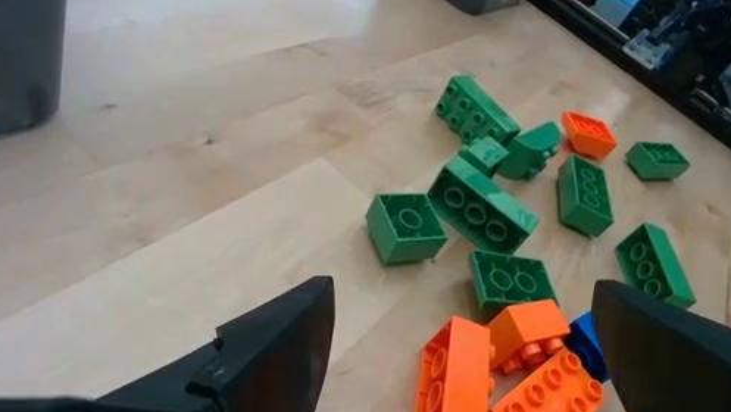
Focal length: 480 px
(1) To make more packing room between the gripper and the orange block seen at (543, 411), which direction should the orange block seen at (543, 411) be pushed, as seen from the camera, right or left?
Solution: right
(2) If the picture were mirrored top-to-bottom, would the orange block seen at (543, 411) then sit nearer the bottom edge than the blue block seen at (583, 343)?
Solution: no
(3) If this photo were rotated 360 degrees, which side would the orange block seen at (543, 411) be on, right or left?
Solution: right
